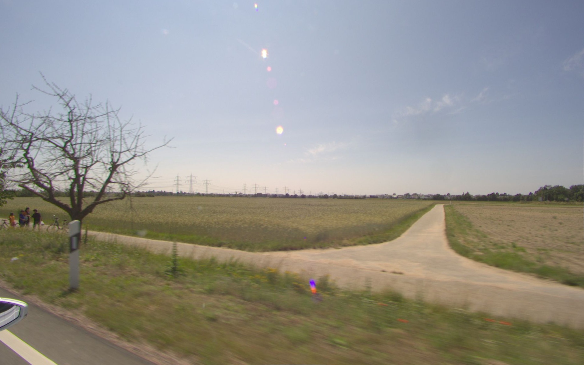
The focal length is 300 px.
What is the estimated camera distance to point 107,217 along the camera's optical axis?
22.8 meters

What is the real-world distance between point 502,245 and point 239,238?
14.2 meters

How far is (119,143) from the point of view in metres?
12.1

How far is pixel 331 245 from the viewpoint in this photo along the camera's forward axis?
596 inches

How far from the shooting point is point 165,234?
17737mm

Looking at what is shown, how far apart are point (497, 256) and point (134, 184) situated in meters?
15.0

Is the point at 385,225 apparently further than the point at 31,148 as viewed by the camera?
Yes

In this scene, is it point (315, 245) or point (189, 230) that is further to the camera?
point (189, 230)

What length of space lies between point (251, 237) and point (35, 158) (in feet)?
30.8

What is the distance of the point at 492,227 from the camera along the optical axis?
25.7 meters

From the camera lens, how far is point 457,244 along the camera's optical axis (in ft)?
50.9

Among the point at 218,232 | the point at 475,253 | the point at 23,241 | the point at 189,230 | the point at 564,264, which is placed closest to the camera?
the point at 23,241

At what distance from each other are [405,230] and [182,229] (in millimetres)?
15707

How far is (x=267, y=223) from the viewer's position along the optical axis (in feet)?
57.3

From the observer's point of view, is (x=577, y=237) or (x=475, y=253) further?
(x=577, y=237)

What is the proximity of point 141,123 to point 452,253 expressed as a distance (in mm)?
14789

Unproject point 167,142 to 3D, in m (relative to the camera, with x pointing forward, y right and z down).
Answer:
(11.81, -4.94, -1.73)

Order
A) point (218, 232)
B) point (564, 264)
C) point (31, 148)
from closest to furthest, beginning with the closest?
point (31, 148) → point (564, 264) → point (218, 232)

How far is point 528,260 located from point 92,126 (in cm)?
1747

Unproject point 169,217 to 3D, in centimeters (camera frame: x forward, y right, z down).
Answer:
(2055, -846, 197)

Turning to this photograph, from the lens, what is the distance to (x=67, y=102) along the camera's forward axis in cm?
1006

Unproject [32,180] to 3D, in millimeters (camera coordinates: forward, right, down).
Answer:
(9934, -8663, -256)

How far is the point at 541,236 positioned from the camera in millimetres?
20150
